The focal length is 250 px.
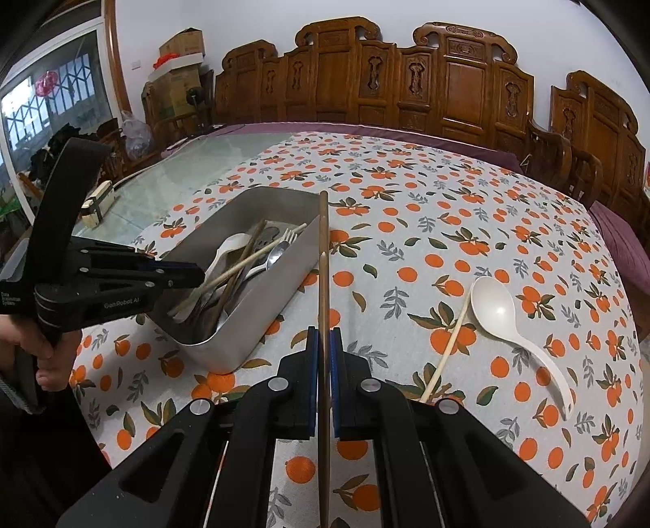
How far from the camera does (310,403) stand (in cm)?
7.4

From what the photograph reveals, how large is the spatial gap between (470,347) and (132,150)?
2108 mm

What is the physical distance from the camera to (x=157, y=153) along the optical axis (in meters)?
1.41

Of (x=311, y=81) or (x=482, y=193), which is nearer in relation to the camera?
(x=482, y=193)

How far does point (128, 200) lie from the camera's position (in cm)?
52.7

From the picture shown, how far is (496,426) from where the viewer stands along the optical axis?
133mm

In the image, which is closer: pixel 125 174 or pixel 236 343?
pixel 236 343

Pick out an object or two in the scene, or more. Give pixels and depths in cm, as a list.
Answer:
- dark brown chopstick [324,260]: 14.5 cm
- pale chopstick [447,349]: 18.6 cm
- tray [260,321]: 20.2 cm
- white ladle spoon [504,313]: 19.0 cm

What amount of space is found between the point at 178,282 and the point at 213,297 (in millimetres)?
63

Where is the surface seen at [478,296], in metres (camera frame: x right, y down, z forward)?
(0.142, 0.020, 0.198)

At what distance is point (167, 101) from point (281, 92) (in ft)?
3.08

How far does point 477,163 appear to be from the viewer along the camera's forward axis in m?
0.47

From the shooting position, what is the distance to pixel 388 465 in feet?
0.15

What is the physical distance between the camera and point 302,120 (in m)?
1.29

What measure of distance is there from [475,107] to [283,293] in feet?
4.05

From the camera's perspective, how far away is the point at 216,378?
187mm

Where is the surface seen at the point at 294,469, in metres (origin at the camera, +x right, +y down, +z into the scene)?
(-0.020, 0.136, 0.134)

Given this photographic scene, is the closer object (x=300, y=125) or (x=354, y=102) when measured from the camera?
(x=354, y=102)
